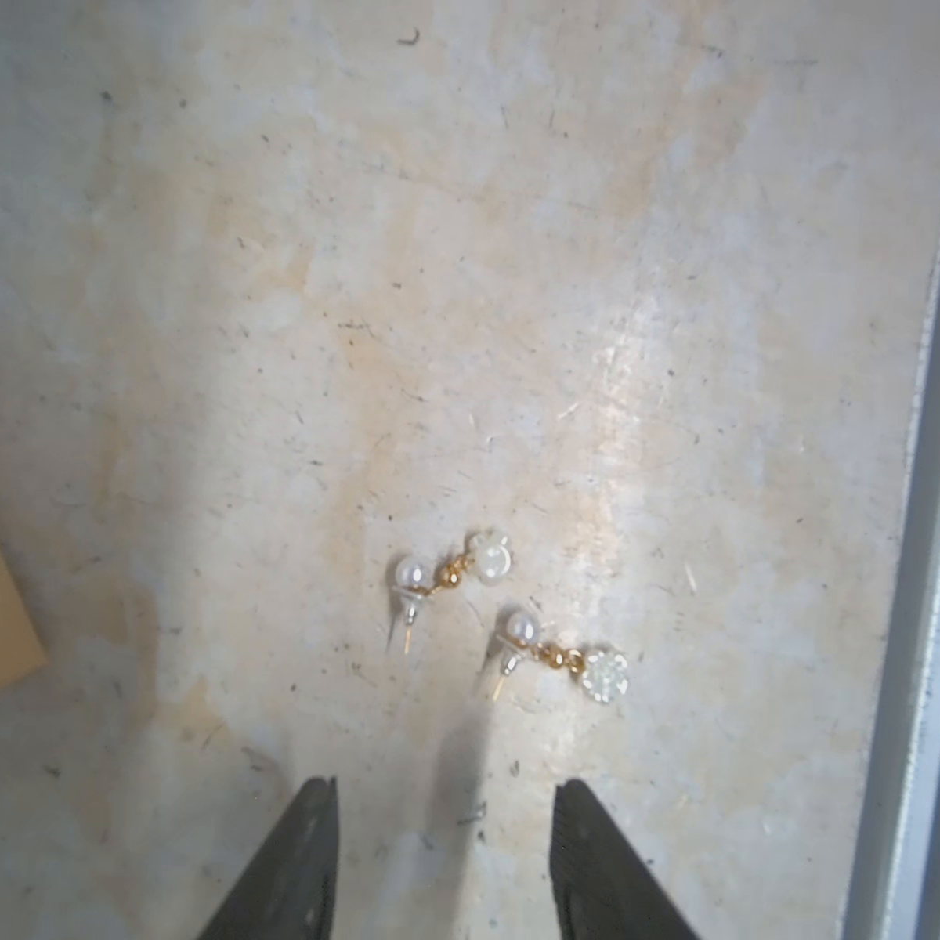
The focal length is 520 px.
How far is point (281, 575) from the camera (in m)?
0.115
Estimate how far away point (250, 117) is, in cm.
11.4
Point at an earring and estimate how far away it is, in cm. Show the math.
Position in the image: (597, 663)
Endpoints: (499, 654), (624, 657)
Size in the image = √((624 - 499)² + (657 - 654)²) = 125 px
True size ≈ 2.9 cm
Depth = focal length · true size / size in the image = 520 · 2.9 / 125 = 12.1 cm
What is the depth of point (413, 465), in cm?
11.8
